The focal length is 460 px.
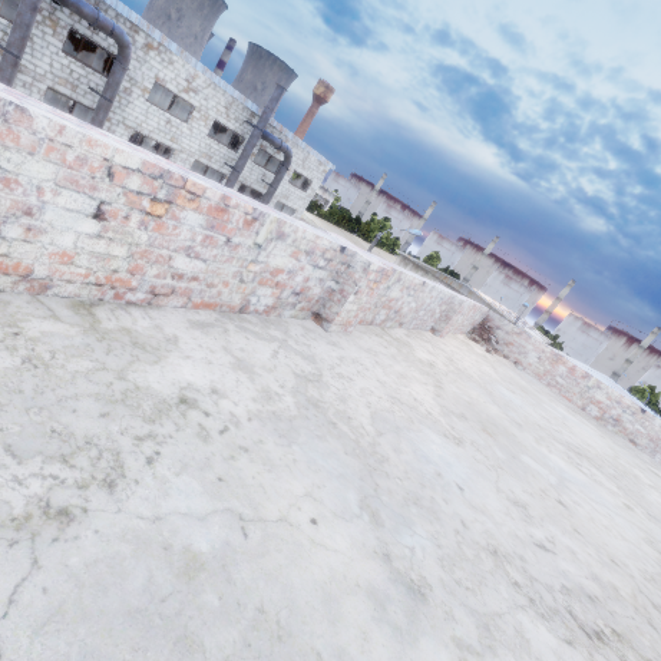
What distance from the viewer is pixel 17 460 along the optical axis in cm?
128

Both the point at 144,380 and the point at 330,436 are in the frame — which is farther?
the point at 330,436

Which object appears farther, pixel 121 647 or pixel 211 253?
pixel 211 253

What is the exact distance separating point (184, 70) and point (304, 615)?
26502 mm

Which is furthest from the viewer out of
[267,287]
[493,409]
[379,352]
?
[493,409]

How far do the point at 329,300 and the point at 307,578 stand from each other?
3.15 meters

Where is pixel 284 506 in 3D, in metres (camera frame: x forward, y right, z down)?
(1.84, -0.19, 0.71)

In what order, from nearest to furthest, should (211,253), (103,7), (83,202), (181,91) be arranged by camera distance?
(83,202), (211,253), (103,7), (181,91)

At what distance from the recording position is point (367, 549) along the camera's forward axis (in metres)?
1.93

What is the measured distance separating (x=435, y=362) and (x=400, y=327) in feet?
3.13

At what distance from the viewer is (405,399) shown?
409 centimetres

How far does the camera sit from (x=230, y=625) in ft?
4.12

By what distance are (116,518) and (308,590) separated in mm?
683

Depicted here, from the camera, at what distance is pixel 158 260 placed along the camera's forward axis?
8.36ft

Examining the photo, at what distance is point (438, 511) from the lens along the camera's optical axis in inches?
103

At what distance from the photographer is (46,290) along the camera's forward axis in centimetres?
211

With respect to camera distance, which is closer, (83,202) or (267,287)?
(83,202)

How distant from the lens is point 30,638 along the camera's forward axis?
938 mm

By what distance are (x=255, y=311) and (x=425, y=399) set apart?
186cm

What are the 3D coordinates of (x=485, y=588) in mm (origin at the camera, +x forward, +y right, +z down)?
(2210, 708, 1199)

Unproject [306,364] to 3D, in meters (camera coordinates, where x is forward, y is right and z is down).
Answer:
(3.40, -0.19, 0.25)

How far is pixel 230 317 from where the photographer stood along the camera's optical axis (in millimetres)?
3335

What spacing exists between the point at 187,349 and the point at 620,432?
38.3 feet
